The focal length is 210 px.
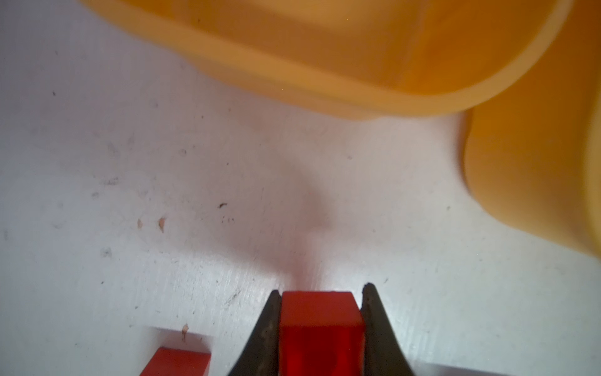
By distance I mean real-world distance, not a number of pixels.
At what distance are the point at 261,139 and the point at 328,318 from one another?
0.090 metres

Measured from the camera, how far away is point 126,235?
121 millimetres

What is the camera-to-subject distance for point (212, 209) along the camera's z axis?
12.3 centimetres

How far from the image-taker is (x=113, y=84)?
0.115m

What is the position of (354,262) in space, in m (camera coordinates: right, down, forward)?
(0.032, 0.045, 0.131)

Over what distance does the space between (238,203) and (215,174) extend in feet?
0.065

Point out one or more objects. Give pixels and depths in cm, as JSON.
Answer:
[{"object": "red lego", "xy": [320, 325], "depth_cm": 7.4}]

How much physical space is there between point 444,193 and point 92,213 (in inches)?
8.15

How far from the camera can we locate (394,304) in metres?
0.135

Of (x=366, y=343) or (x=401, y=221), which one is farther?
(x=401, y=221)

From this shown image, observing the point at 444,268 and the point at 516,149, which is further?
the point at 444,268

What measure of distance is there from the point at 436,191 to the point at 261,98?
0.117m

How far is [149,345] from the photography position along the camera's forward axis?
127 mm

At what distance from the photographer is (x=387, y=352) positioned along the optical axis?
2.39 inches

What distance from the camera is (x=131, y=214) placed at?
12.0 centimetres

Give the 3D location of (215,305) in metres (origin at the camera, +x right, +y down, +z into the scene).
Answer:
(-0.053, 0.068, 0.128)

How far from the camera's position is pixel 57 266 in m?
0.120

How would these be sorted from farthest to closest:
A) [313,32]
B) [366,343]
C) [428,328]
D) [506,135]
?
[428,328] → [313,32] → [506,135] → [366,343]
